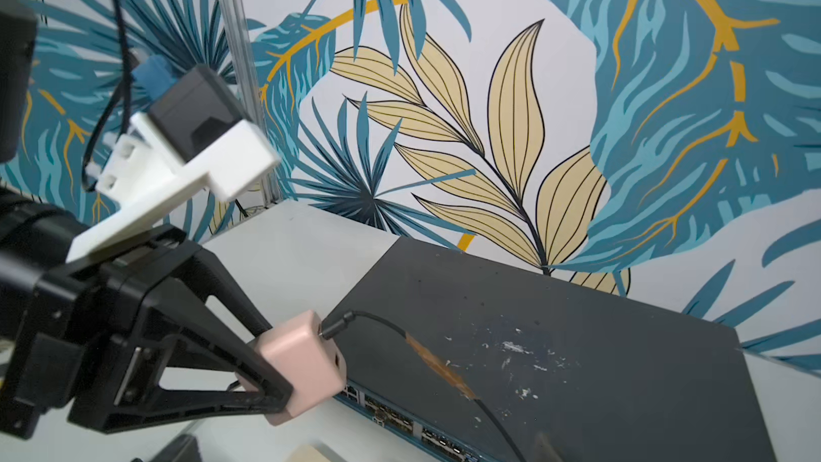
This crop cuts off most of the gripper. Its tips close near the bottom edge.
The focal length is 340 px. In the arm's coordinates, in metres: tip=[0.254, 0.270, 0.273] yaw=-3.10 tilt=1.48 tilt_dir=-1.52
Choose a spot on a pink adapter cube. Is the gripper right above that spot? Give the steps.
Pink adapter cube: at (307, 358)
Where the gripper would land: below the picture
Offset right in the picture ≈ -0.031 m
Offset up in the picture ≈ 0.067 m
Picture right, in the arm's axes = (cos(yaw), sin(yaw)) = (cos(-3.10), sin(-3.10)) = (-0.999, -0.042)
Picture up, in the arm's axes = (-sin(yaw), cos(yaw)) = (0.042, -0.999)
Move = offset right × picture right + offset up × picture up = -0.031 × (-0.999, -0.042) + 0.067 × (0.042, -0.999) = (0.034, -0.066) m
New position = tip + move = (0.254, 0.270) + (0.034, -0.066) = (0.288, 0.204) m
Distance to move = √(0.034² + (-0.066)²) = 0.074 m
Lined up (within 0.02 m)? 0.074 ≥ 0.02, so no
